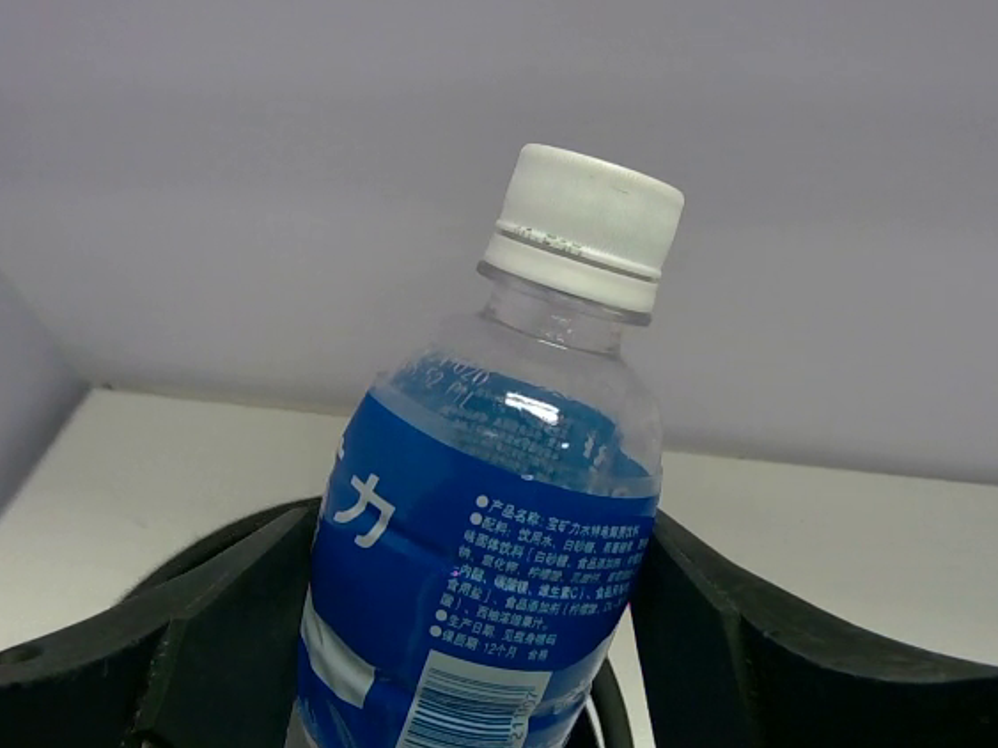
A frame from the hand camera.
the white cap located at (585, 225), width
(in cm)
2.8 centimeters
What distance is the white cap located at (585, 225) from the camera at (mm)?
111 millimeters
